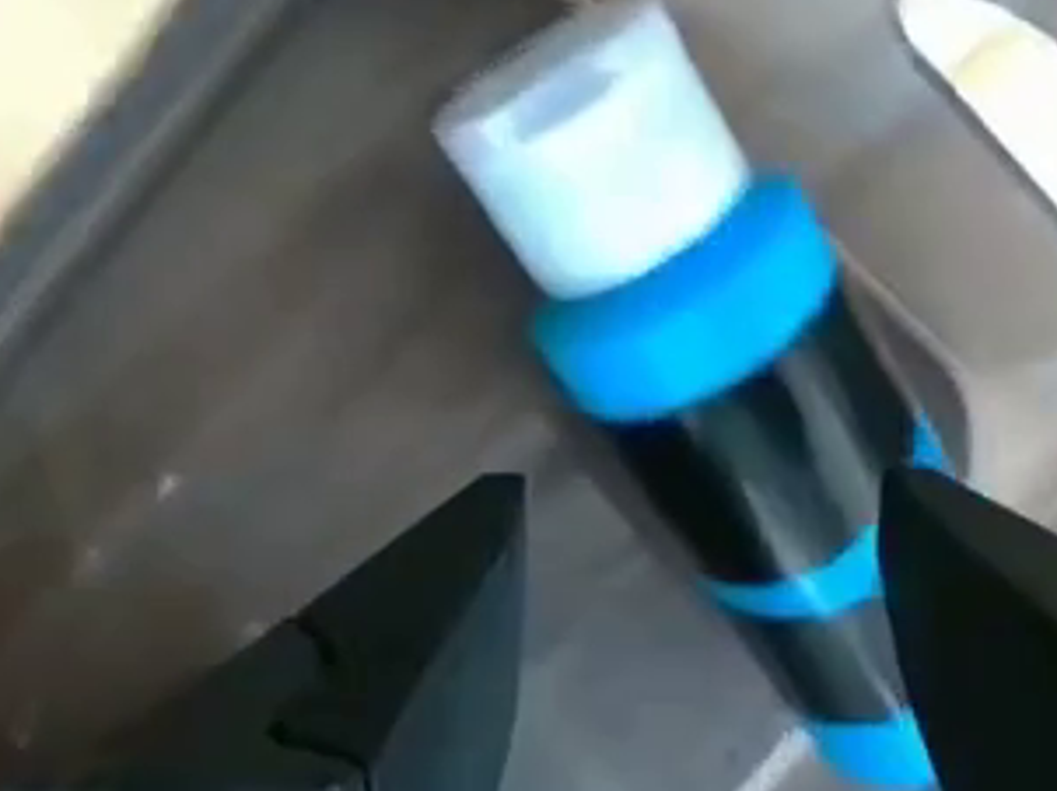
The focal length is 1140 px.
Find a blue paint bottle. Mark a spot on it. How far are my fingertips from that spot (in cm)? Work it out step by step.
Where the fingertips would meet: pixel (726, 509), depth ≈ 10.9 cm
Blue paint bottle: pixel (680, 334), depth ≈ 11.5 cm
Ahead = object depth − fingertip depth = 11.5 − 10.9 = 0.6 cm
Right of the fingertips ≈ -0.4 cm
Down from the fingertips ≈ -1.7 cm
Distance = √(ahead² + right² + down²) = √(0.6² + (-0.4)² + (-1.7)²) = 1.8 cm
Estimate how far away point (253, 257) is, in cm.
13.3
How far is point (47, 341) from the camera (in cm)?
12.7
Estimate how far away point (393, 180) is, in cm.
13.6
